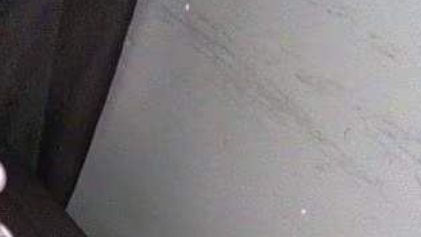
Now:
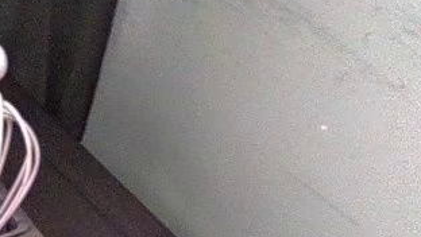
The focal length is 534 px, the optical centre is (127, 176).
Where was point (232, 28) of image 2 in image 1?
[222, 109]
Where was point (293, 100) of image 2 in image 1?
[276, 182]
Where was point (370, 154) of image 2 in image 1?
out of view
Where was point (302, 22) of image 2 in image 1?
[288, 111]
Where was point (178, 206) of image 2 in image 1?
out of view
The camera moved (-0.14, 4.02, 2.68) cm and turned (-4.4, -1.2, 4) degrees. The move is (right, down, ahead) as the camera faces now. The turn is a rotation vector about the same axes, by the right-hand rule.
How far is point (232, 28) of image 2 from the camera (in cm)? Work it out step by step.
Match in image 1: (222, 109)
Lens distortion: small
With the camera's turn undone = (222, 109) rotated by (4.4, 1.2, -4) degrees = (228, 60)
Disparity in y = 60 − 28 = 32 px
Pixels from centre = 60 − 176 = -116 px
Depth = (focal length × move down − pixels from centre × move ahead) ÷ disparity = (534 × 4.02 − (-116) × 2.68) ÷ 32 = (2146.68 − (-310.88)) ÷ 32 = 2457.56 ÷ 32 = 76.8 cm
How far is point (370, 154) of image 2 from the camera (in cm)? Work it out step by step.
Match in image 1: out of view, so can't triangulate
Depth ≈ 67.1 cm
